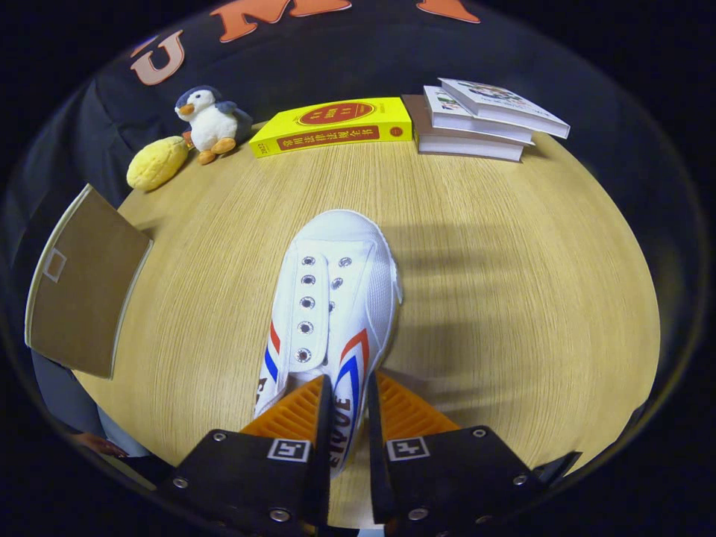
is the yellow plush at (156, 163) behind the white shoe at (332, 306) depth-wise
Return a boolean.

True

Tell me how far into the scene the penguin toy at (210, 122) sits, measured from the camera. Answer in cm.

33.0

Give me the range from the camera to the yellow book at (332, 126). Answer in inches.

11.7

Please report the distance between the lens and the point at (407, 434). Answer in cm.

7.6

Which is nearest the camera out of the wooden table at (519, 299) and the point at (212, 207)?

wooden table at (519, 299)

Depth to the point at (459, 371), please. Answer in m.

0.147

